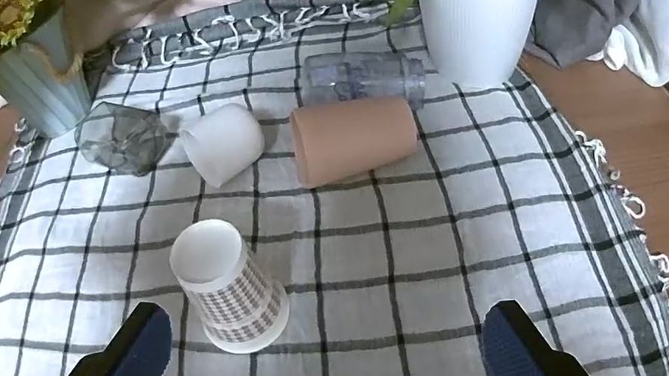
1. Relative to the plain white cup near (223, 141), is the patterned paper cup near (244, 307) up or down in the image?
Down.
2. If the fingers spread to 15 cm, is the plain white cup near (223, 141) narrow enough for them? True or false?
True.
